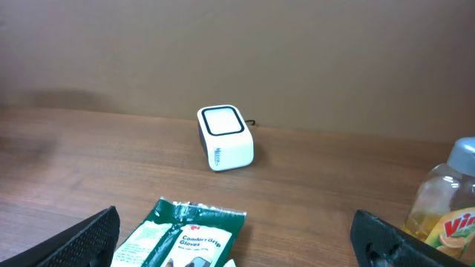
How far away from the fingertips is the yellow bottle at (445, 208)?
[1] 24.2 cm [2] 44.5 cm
[1]
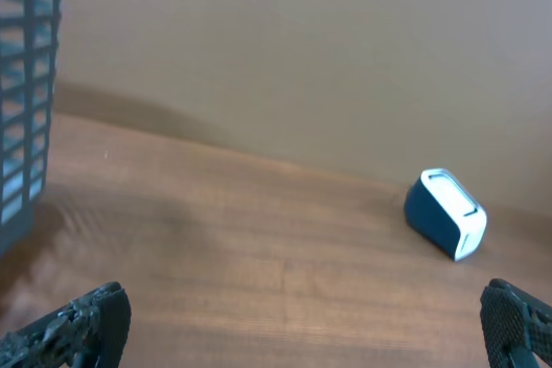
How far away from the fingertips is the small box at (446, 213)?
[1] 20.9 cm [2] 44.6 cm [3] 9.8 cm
[2]
